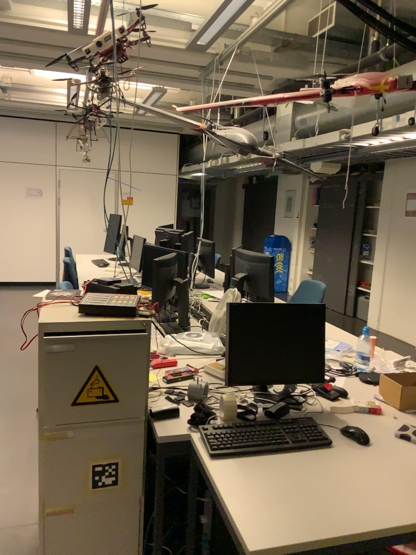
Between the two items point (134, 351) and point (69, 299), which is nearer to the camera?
point (134, 351)

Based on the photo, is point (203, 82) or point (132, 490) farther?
point (203, 82)

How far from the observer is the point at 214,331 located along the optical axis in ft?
9.10

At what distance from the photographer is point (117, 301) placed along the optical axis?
6.11 feet

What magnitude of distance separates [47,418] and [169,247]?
7.67ft

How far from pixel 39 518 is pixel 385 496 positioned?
1293 millimetres

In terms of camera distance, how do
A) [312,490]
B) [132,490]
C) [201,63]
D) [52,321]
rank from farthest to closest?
[201,63]
[132,490]
[52,321]
[312,490]

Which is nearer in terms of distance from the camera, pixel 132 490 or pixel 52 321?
pixel 52 321

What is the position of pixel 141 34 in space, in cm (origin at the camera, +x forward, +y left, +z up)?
(255, 37, 131)

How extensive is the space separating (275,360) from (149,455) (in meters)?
0.66

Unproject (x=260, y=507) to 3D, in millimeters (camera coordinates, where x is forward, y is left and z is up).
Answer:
(1269, -146, -650)

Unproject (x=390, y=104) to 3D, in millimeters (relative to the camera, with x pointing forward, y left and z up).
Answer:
(3305, -1312, 1200)

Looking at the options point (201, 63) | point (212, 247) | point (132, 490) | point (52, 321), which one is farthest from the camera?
point (212, 247)

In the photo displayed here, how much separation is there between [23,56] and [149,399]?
354 centimetres

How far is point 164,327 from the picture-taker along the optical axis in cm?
280

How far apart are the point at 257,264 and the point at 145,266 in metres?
0.77

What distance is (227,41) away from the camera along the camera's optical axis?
3639 millimetres

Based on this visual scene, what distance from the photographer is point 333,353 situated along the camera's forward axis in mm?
2676

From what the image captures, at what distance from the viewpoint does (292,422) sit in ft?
5.77

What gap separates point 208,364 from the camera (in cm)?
235

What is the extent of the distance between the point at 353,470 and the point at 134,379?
32.8 inches

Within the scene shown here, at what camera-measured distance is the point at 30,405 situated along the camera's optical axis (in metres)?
3.48

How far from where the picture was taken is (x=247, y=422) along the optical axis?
174 cm
